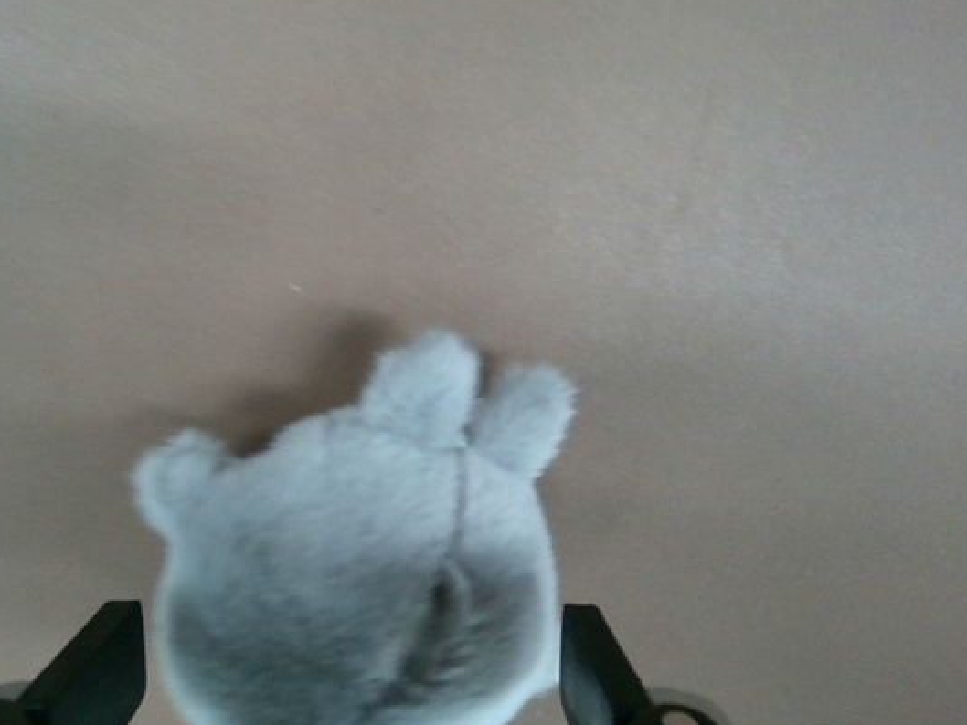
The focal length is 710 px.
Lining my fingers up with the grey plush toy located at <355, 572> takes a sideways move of 2 mm right.
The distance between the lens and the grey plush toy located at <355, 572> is 141 mm.
